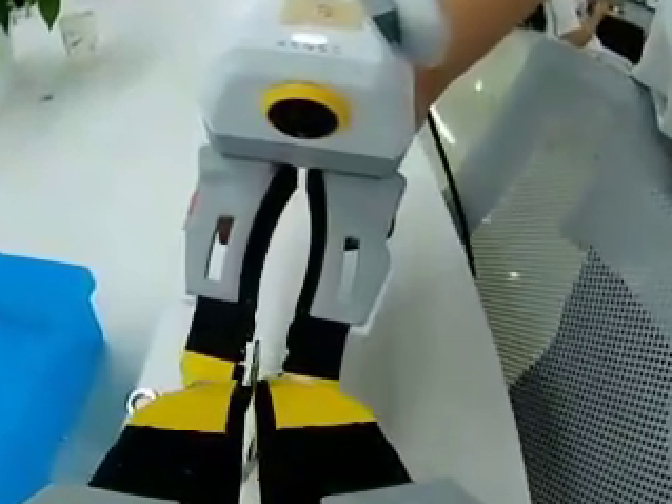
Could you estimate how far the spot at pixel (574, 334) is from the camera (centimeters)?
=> Roughly 28.2 centimeters.
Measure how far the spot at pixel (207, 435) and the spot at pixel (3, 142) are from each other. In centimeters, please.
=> Just about 49.8 centimeters.
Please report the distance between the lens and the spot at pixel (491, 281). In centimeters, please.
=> 36.2 centimeters or so.
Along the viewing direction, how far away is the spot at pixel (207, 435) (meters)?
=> Close to 0.085 meters.
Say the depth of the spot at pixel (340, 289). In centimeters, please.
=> Estimated at 16.8 centimeters.
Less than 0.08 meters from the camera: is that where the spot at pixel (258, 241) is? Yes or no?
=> no
